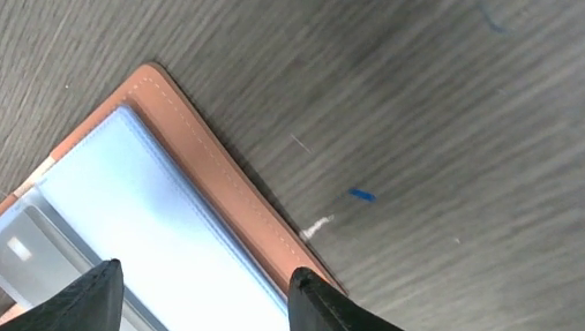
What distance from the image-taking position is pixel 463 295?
15.6 centimetres

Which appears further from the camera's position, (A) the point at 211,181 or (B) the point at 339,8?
(A) the point at 211,181

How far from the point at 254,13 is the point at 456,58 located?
0.164 feet

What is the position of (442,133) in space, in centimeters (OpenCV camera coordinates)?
(3.7, -0.8, 13.4)

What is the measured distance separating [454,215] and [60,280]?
15.5 cm

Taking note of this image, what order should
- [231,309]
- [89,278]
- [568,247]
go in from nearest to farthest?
[89,278] → [568,247] → [231,309]

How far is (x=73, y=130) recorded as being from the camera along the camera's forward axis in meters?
0.167

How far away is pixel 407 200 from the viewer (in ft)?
0.479

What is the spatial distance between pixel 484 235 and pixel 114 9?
0.122 m

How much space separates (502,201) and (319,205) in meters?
0.049

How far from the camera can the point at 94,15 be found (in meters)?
0.146

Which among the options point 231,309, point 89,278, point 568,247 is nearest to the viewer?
point 89,278

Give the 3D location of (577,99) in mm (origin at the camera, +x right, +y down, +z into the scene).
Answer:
(62, -14, 122)

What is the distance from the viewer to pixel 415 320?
16.6 cm

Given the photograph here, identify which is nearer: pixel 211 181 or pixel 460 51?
pixel 460 51

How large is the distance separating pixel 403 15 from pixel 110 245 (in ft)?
0.412

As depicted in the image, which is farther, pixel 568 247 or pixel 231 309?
pixel 231 309

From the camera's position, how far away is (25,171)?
0.189m

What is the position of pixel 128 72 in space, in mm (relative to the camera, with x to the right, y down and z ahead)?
(-51, -29, 152)

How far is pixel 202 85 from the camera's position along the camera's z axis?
14.7 cm

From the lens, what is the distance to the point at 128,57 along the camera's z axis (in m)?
0.149

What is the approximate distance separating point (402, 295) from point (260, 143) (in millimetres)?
67

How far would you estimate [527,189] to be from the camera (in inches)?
5.31
